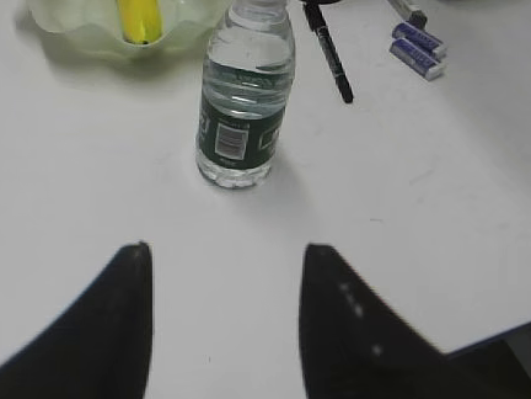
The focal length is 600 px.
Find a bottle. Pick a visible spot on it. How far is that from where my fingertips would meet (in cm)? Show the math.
Where the fingertips would meet: pixel (226, 304), depth ≈ 12.0 cm
Bottle: pixel (250, 62), depth ≈ 35.8 cm
Forward = object depth - fingertip depth = 35.8 - 12.0 = 23.8 cm
Right of the fingertips ≈ 1.9 cm
Down from the fingertips ≈ -7.3 cm
Distance = √(forward² + right² + down²) = √(23.8² + 1.9² + (-7.3)²) = 25.0 cm
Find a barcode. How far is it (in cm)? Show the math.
Position in the image: (230, 141)
Opposite edges: (217, 138), (245, 145)
Size in the image = √((245 - 217)² + (145 - 138)²) = 29 px
Physical size ≈ 2.0 cm
Distance from the camera = focal length · physical size / size in the image = 600 · 2.0 / 29 = 41.4 cm
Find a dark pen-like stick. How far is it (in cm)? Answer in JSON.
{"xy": [315, 17], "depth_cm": 58.1}
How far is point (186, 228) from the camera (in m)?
0.412
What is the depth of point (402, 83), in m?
0.535
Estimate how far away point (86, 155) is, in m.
0.449
